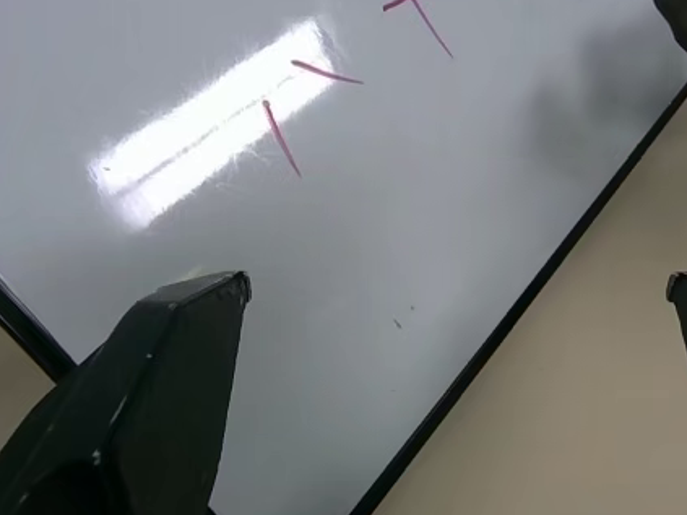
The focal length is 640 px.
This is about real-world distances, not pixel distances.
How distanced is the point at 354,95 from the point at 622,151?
0.126 meters

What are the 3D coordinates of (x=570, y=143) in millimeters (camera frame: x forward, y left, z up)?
(238, -87, 44)

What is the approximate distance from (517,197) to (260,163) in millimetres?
95

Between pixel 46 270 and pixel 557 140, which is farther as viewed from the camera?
pixel 557 140

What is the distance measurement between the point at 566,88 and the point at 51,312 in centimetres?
19.4

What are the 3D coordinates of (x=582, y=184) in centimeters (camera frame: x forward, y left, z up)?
(23.8, -9.2, 2.8)

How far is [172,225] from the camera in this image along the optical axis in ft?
0.532

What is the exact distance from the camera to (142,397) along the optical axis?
2.62 inches

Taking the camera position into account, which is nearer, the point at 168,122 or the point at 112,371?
the point at 112,371

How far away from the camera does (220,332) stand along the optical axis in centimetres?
9.3

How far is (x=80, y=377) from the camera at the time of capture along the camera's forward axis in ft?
0.227

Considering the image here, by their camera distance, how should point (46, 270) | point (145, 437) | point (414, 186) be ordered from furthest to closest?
point (414, 186)
point (46, 270)
point (145, 437)

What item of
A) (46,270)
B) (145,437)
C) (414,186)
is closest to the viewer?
(145,437)

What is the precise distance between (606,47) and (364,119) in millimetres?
128

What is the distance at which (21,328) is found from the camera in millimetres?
142

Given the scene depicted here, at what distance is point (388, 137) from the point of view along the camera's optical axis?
199mm

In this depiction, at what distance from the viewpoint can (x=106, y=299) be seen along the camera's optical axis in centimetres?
15.1

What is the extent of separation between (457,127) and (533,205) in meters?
0.041

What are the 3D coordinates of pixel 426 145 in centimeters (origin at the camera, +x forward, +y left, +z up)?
(20.6, -2.7, 3.6)

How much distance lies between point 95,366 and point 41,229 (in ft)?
0.289

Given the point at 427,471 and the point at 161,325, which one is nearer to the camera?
the point at 161,325

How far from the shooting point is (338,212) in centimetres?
18.6

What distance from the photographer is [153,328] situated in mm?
74
